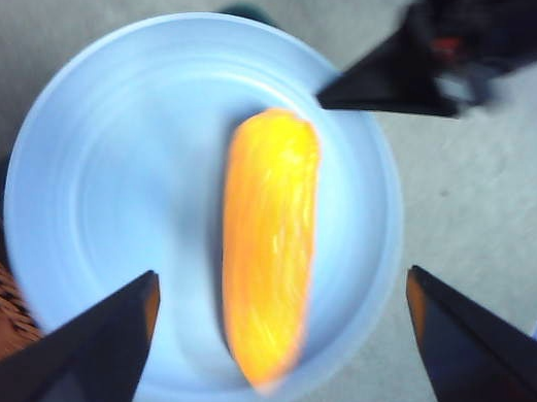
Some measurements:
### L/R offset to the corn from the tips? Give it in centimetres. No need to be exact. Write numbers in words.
One centimetre left.

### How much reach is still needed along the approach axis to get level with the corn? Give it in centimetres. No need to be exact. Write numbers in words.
Nine centimetres.

